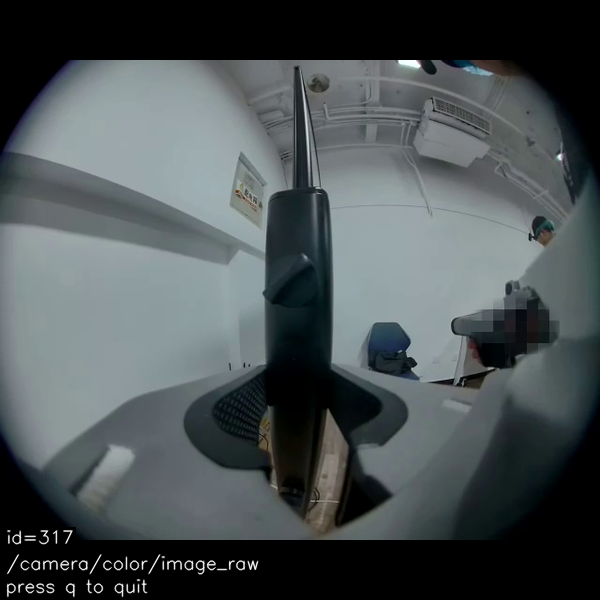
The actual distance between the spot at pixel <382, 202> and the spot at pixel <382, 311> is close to 131 centimetres.
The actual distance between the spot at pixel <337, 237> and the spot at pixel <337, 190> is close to 66 centimetres.
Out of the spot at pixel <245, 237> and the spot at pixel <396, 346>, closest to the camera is the spot at pixel <245, 237>.
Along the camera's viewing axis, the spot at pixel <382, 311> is 141 centimetres out.
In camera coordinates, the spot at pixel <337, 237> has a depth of 153 centimetres.
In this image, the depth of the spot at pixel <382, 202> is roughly 137 centimetres.
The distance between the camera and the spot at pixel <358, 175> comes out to 142 centimetres.
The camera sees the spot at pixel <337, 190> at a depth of 151 centimetres.
